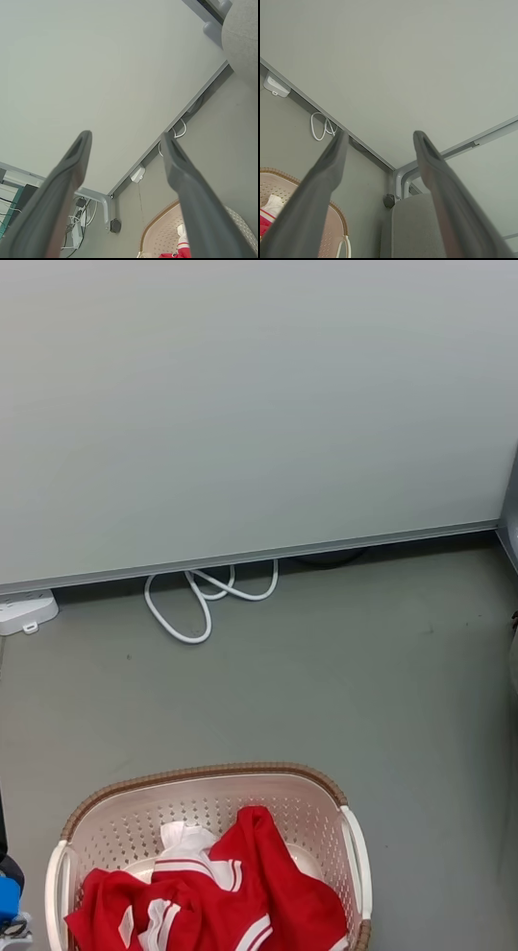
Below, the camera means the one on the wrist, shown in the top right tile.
Relative to the camera, is point <477, 82> nearer than point <508, 140>? Yes
the depth at point <505, 104>? It's about 0.696 m away.
Camera distance of point <386, 42>? That's 0.565 m.
